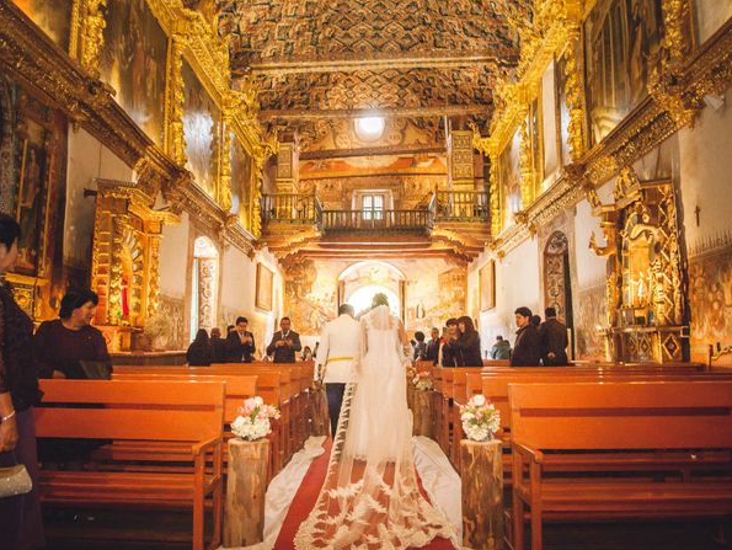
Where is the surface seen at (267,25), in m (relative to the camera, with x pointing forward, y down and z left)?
(17.94, -7.79, 3.07)

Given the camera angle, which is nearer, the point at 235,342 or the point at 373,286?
the point at 235,342

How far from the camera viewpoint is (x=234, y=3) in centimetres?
1672

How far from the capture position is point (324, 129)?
26.9 meters

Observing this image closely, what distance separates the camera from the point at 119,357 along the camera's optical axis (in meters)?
8.95

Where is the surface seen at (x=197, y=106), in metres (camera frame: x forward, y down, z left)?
(14.85, -4.35, 4.34)

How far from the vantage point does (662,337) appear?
323 inches

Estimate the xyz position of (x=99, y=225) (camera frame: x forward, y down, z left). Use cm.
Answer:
(861, -73, 397)

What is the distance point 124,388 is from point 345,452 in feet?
7.24

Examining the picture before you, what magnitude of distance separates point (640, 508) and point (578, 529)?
3.25 ft

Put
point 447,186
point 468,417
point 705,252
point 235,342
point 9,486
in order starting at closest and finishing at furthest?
1. point 9,486
2. point 468,417
3. point 705,252
4. point 235,342
5. point 447,186

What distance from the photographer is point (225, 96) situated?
677 inches

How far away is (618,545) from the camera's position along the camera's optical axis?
13.0 feet

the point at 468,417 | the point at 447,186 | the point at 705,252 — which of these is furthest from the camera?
the point at 447,186

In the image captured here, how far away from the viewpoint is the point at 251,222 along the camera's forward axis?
20.9m

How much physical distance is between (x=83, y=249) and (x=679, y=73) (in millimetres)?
8805

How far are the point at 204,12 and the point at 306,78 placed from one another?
28.0ft

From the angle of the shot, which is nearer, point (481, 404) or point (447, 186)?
point (481, 404)

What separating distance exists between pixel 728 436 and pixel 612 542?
107 cm

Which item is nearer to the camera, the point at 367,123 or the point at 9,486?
the point at 9,486

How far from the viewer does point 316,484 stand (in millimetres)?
6006

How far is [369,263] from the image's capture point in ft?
87.0

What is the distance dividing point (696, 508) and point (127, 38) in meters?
11.0
